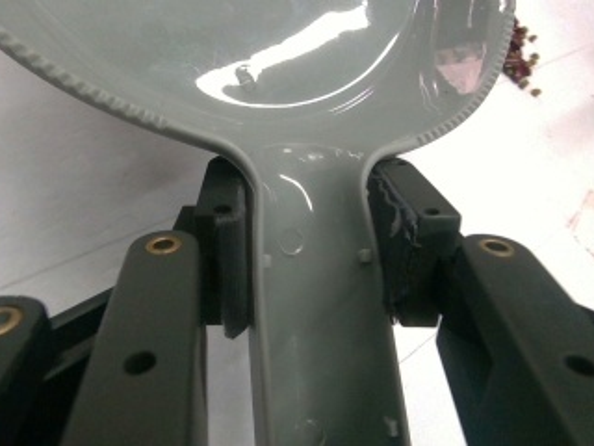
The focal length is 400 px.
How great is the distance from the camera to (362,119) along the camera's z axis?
124mm

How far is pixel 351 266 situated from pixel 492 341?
36 mm

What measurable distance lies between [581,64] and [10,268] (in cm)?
38.0

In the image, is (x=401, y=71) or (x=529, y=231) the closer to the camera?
(x=401, y=71)

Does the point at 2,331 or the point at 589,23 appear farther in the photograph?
the point at 589,23

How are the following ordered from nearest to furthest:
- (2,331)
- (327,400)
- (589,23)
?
1. (2,331)
2. (327,400)
3. (589,23)

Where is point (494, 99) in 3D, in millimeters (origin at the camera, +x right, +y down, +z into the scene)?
(122, -76, 253)

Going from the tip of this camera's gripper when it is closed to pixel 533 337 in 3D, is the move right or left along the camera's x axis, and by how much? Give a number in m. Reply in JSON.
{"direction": "right", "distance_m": 0.034}

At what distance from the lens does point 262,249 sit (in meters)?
0.09

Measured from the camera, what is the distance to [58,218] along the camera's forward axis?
0.14 meters

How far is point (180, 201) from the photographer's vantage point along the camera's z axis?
0.15m

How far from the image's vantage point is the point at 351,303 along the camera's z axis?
9.0 cm

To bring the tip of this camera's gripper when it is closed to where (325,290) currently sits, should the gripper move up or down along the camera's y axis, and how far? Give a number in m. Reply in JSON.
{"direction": "down", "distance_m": 0.020}

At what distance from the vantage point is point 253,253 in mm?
89

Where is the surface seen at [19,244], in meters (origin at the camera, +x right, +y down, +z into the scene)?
(-0.091, 0.007, 0.127)

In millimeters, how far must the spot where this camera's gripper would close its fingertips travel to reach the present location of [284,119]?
30

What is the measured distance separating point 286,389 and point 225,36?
0.324ft

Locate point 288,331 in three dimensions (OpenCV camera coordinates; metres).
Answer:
(-0.002, 0.023, 0.086)

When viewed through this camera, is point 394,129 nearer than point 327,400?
No

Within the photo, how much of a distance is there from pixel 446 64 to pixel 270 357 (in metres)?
0.11

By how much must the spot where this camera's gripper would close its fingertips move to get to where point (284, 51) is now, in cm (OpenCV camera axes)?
(-0.4, -5.0, 2.0)

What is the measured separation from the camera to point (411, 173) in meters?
0.10

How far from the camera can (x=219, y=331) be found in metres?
0.14

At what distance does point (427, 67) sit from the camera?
0.14 m

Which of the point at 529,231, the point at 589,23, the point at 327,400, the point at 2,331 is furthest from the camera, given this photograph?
the point at 589,23

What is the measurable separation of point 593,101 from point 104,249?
0.33m
